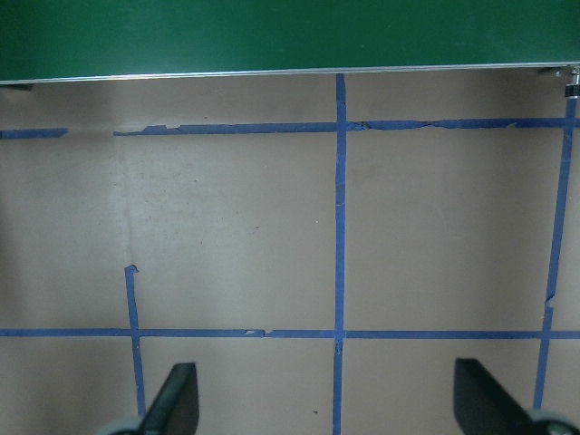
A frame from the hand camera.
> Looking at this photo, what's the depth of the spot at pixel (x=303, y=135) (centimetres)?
Estimated at 45.4 cm.
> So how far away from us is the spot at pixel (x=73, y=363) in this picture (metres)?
It's roughly 0.520 m from the lens.
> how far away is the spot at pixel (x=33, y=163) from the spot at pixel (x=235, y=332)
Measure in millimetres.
301 mm
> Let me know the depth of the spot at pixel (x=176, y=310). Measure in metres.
Depth: 0.500 m.
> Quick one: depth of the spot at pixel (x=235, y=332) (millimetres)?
502 mm or so.
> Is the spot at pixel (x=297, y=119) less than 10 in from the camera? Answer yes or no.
No
